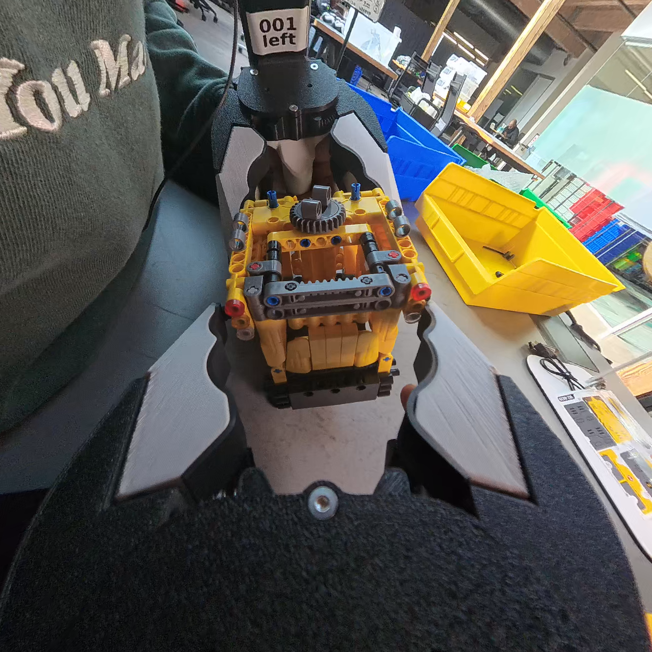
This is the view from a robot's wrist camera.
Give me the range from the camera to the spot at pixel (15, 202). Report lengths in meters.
0.087
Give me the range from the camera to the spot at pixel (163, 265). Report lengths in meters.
0.212
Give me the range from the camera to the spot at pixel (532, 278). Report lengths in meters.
0.353
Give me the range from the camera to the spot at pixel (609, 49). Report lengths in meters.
4.420
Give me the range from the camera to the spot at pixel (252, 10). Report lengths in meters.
0.166
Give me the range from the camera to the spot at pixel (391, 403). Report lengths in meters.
0.225
